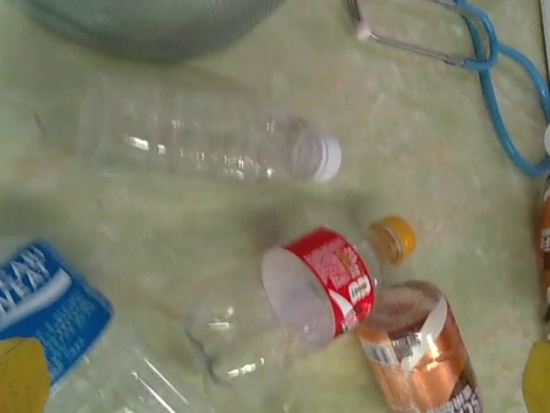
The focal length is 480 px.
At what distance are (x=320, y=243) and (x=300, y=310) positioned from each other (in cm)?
3.8

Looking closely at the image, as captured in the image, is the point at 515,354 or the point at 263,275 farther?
the point at 515,354

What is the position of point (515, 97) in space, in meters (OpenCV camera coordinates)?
(0.245, -0.112, 0.481)

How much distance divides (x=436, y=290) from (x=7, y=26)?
28.6 cm

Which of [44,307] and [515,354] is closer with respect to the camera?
[44,307]

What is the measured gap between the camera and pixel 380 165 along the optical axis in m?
0.368

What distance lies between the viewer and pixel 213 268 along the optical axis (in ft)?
0.931

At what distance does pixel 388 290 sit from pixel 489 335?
0.452 ft

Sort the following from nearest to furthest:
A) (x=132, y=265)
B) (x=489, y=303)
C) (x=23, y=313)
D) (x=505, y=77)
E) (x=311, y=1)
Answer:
(x=23, y=313) → (x=132, y=265) → (x=311, y=1) → (x=489, y=303) → (x=505, y=77)

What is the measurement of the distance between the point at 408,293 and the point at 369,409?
0.085 meters

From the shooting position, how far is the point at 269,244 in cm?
30.5

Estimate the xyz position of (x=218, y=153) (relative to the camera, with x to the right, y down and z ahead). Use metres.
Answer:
(-0.032, -0.030, 0.267)

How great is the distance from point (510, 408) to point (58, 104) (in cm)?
39.5

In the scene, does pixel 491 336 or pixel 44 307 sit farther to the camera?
pixel 491 336

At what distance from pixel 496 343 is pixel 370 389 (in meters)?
0.137

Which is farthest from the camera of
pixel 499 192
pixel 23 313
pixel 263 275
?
pixel 499 192

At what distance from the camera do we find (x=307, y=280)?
25.2 centimetres

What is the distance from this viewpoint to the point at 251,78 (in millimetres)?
324

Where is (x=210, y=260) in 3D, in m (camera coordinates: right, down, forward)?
(-0.038, 0.032, 0.284)

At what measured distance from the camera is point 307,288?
25.2 cm

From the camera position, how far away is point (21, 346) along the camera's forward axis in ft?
0.287

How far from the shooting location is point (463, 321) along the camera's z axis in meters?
0.379

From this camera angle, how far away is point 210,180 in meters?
0.290
